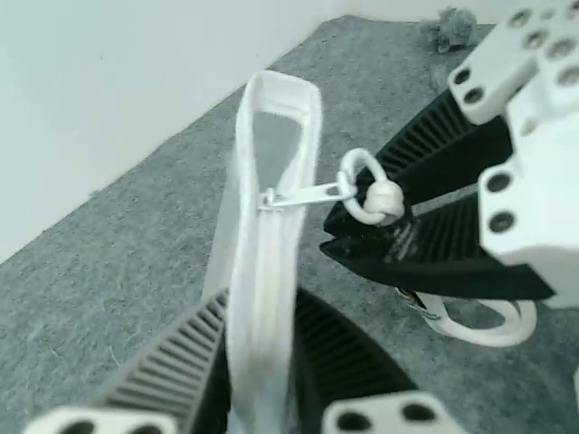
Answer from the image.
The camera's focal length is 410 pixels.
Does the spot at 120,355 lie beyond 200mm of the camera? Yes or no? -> Yes.
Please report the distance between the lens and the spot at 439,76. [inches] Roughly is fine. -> 22
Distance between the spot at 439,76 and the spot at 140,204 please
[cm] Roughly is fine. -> 43
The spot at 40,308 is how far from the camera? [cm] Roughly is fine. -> 41
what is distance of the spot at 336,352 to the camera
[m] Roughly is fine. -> 0.09
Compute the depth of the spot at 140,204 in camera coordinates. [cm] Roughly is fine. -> 51
